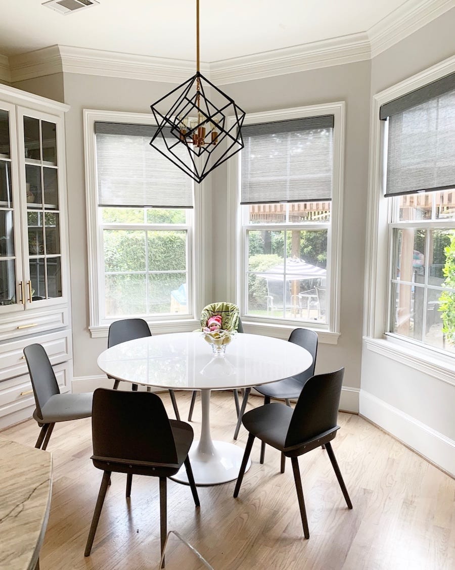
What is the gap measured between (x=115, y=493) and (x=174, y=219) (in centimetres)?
234

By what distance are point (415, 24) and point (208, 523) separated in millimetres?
3146

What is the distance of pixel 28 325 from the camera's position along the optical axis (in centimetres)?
338

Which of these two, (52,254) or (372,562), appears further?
(52,254)

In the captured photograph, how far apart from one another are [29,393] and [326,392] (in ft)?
7.78

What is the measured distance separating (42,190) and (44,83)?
3.10 ft

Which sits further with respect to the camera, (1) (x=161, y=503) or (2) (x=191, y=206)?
(2) (x=191, y=206)

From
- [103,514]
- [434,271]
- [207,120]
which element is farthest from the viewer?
[434,271]

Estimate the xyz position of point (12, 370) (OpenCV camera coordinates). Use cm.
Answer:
(-156, 62, 328)

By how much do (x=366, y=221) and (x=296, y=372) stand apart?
1.60 metres

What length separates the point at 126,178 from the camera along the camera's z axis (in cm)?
381

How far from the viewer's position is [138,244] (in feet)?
13.0

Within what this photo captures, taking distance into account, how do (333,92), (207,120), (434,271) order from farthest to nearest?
(333,92) > (434,271) > (207,120)

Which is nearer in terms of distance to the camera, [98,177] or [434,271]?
[434,271]

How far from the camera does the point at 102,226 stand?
384 cm

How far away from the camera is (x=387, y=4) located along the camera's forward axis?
110 inches

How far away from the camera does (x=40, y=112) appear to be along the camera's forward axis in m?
3.39

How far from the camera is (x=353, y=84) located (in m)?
3.38

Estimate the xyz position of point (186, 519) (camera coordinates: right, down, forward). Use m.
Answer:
(-0.21, 1.17, 2.25)

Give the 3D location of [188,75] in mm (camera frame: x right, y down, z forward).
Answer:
(-332, -1799, 3873)

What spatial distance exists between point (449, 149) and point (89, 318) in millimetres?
2939

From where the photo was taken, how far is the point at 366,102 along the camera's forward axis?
11.0 feet

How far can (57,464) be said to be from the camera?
277 centimetres
